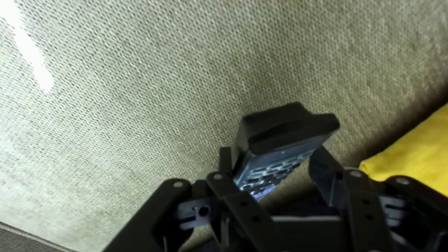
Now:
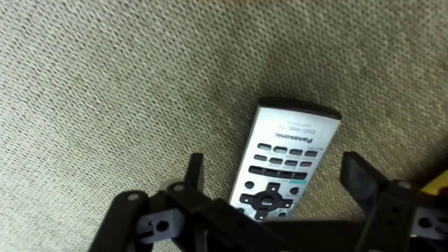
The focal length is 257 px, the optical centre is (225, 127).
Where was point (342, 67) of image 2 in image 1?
[335, 43]
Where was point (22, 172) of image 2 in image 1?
[70, 120]
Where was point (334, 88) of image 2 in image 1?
[328, 60]
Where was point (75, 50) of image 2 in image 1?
[126, 18]
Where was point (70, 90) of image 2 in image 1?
[118, 51]
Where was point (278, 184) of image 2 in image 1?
moved
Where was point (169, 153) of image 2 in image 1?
[192, 108]
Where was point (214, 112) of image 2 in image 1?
[232, 76]
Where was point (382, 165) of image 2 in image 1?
[361, 126]
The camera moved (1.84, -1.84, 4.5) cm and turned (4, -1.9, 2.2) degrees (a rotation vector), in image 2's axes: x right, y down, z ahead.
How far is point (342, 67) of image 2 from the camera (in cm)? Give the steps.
In image 1: (335, 43)
Lens distortion: small
With the camera's turn undone = (335, 43) rotated by (-4, 1.9, -2.2) degrees = (340, 57)
Disparity in y = 57 - 67 = -10 px
Pixels from centre = 57 - 127 = -70 px
Depth = (focal length · move down - pixels from centre · move ahead) / disparity = (257 · (-1.84) - (-70) · 4.5) / (-10) = (-472.88 - (-315)) / (-10) = -157.88 / (-10) = 15.8 cm
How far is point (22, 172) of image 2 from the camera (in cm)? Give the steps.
In image 1: (70, 120)
Lens distortion: small
With the camera's turn undone = (70, 120) rotated by (-4, 1.9, -2.2) degrees = (81, 144)
Disparity in x = 81 - 22 = 59 px
Pixels from centre = 81 - 225 = -144 px
Depth = (focal length · move right - pixels from centre · move ahead) / disparity = (257 · 1.84 - (-144) · 4.5) / 59 = (472.88 - (-648)) / 59 = 1120.88 / 59 = 19.0 cm
